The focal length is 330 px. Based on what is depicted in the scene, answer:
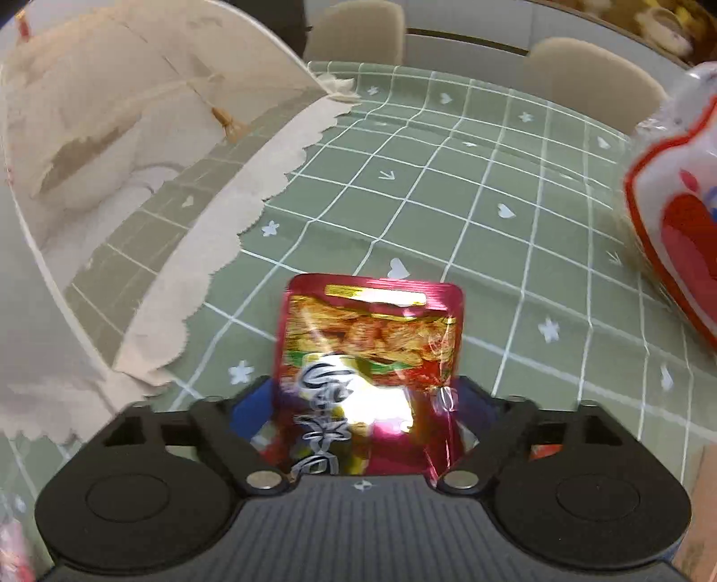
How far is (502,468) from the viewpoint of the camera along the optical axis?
0.060 meters

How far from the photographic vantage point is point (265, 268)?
0.701 feet

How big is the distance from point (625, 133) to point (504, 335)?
0.705 meters

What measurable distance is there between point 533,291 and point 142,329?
0.252m

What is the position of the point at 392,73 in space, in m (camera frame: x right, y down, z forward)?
(0.037, -0.305, 0.367)

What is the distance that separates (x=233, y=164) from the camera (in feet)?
0.962

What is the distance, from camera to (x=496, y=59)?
31.70 inches

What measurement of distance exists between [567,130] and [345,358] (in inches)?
14.69

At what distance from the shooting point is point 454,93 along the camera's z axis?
1.132ft

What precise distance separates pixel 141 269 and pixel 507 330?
0.261 meters

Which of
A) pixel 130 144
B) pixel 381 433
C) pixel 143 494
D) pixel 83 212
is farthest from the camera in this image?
pixel 130 144

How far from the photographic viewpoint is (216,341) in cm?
18.3

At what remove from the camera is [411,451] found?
123 millimetres

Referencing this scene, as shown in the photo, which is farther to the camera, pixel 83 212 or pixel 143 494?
pixel 83 212

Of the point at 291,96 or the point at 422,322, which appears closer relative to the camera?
the point at 422,322

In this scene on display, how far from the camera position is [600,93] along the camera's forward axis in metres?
0.486

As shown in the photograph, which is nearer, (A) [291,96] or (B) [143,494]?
(B) [143,494]

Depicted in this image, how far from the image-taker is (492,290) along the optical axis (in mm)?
197

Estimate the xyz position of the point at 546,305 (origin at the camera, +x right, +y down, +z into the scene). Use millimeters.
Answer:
(115, 2, 189)

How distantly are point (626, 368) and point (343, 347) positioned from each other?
176 mm

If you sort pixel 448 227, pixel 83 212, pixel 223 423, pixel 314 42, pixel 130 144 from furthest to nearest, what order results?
pixel 314 42
pixel 130 144
pixel 83 212
pixel 448 227
pixel 223 423

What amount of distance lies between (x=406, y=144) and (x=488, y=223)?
126 mm

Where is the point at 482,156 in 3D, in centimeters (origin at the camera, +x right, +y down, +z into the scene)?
(11.4, -14.0, 28.6)
